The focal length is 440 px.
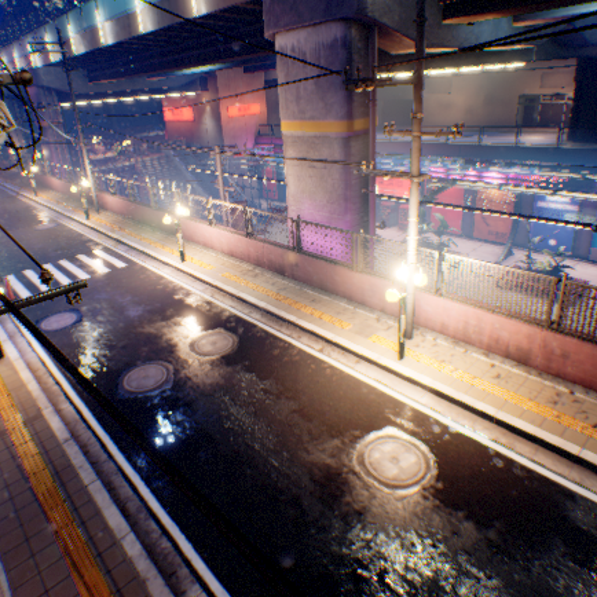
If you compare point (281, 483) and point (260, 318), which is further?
point (260, 318)

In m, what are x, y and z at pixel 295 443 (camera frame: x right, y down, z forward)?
(-0.12, 2.75, 8.90)

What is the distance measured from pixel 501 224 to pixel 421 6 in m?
27.5

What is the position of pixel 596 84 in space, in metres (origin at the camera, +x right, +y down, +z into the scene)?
(22.00, -16.08, 33.25)

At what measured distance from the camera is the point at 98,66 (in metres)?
31.8

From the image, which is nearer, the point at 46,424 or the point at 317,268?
the point at 46,424

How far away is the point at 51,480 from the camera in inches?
312

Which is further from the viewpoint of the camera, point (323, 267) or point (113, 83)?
point (113, 83)

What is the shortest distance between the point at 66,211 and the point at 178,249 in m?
12.6

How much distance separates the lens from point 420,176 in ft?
31.5

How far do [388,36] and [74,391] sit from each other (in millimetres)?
13419

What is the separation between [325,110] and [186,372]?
29.4 feet

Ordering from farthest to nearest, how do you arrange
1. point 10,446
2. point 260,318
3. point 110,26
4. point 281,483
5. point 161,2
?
point 110,26
point 161,2
point 260,318
point 10,446
point 281,483

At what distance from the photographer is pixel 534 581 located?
6655 mm

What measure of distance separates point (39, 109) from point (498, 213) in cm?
2284

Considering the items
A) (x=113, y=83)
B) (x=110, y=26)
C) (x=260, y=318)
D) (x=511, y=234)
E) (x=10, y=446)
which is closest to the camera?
(x=10, y=446)

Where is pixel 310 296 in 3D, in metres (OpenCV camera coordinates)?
(0.31, -0.13, 14.05)

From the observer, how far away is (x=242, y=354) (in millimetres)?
11684

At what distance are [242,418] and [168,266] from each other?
9690mm

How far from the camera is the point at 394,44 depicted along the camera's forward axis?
543 inches

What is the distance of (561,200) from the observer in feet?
97.0

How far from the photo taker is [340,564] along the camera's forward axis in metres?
6.85

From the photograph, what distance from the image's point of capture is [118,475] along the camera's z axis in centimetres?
827
